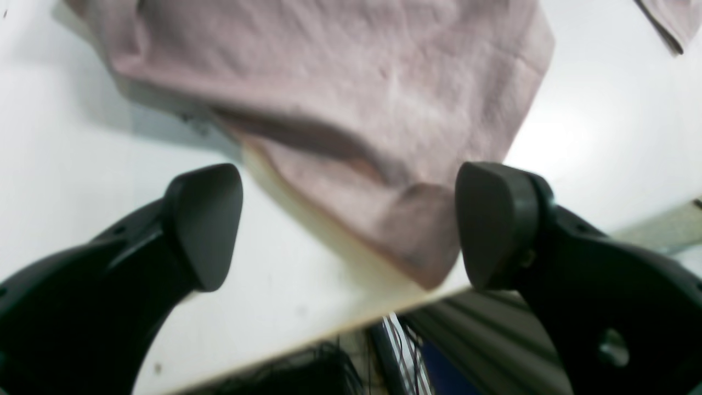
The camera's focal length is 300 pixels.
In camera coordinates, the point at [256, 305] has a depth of 114 millimetres.
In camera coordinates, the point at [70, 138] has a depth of 115 millimetres.
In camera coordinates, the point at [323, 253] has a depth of 119 millimetres.
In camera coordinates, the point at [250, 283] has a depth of 115 millimetres.
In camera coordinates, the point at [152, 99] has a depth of 120 millimetres.
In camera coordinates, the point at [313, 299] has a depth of 116 millimetres.
